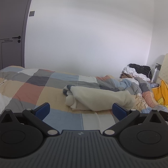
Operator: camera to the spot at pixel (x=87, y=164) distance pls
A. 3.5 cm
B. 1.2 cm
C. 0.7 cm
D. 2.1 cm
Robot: A
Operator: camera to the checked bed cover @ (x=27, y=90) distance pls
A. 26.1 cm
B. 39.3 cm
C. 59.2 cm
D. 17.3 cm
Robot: C
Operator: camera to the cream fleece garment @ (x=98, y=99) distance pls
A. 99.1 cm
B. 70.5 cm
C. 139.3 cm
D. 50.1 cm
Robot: D
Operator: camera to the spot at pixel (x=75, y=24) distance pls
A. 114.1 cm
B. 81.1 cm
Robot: A
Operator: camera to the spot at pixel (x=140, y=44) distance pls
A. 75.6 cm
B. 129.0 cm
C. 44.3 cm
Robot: B
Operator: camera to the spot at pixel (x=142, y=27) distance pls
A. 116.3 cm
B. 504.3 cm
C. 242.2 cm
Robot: A
